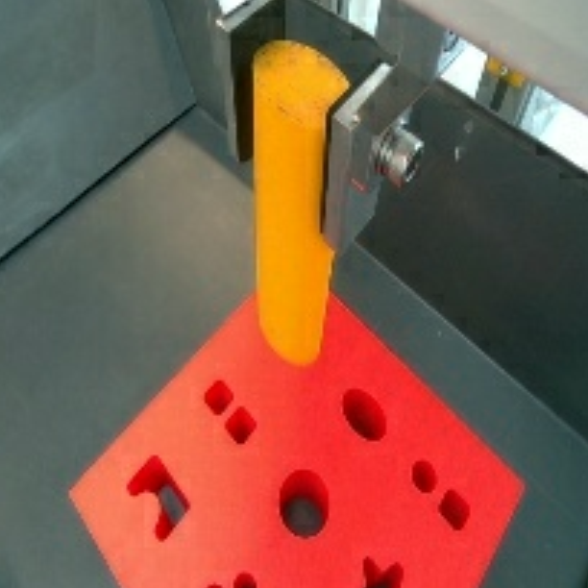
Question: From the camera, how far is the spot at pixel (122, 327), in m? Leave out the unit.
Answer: 0.430

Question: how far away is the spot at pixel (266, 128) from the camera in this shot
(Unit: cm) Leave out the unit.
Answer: 13.0

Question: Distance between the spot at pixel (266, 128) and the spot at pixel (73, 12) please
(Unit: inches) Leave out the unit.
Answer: 18.9

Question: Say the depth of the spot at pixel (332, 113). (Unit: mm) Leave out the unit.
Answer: 115

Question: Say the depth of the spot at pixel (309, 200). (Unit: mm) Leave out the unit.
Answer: 138

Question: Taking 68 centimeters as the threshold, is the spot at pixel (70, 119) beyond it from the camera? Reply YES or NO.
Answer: NO

